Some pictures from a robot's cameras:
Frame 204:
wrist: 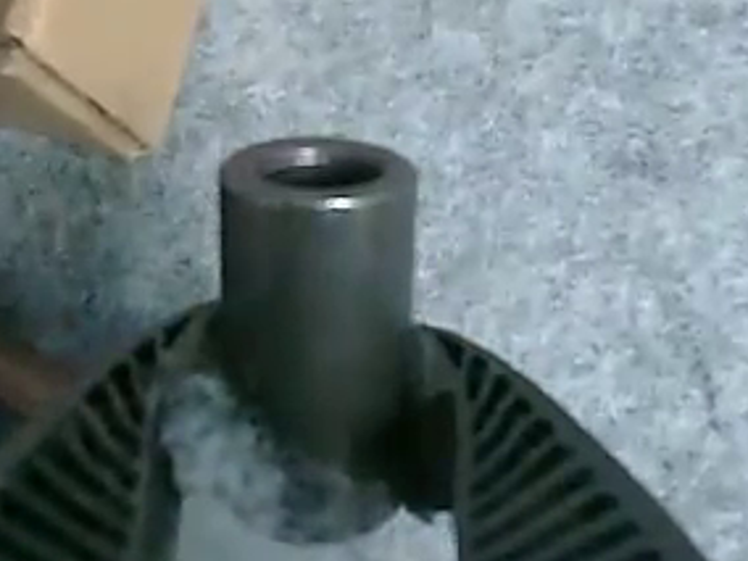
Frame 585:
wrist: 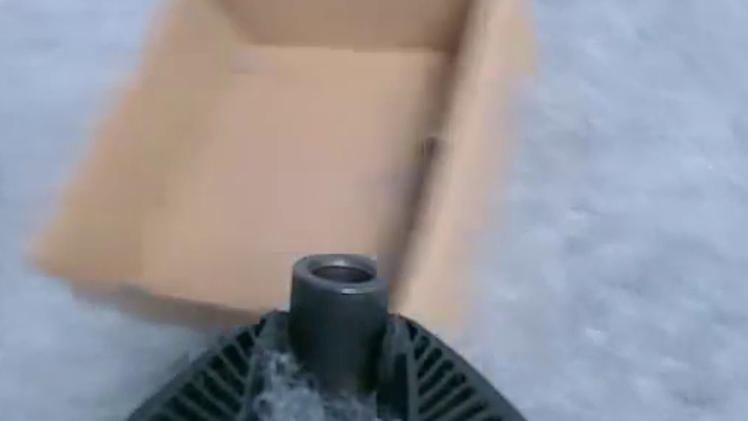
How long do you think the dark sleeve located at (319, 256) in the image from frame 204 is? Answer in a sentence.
I make the dark sleeve located at (319, 256) in the image from frame 204 about 3.1cm.
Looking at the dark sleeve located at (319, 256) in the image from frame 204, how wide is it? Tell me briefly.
Best guess: 1.8cm.
